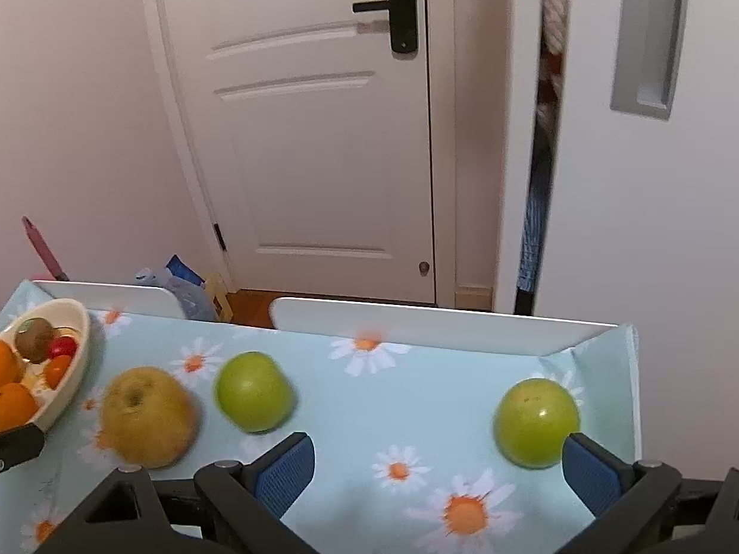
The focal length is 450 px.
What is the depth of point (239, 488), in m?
0.079
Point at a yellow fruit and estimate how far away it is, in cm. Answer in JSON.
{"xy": [149, 418], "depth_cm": 24.1}
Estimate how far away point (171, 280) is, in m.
0.972
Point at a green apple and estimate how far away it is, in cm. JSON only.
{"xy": [536, 415], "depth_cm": 24.4}
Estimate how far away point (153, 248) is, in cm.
114.8
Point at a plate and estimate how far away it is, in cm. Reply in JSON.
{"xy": [66, 315], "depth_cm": 35.5}
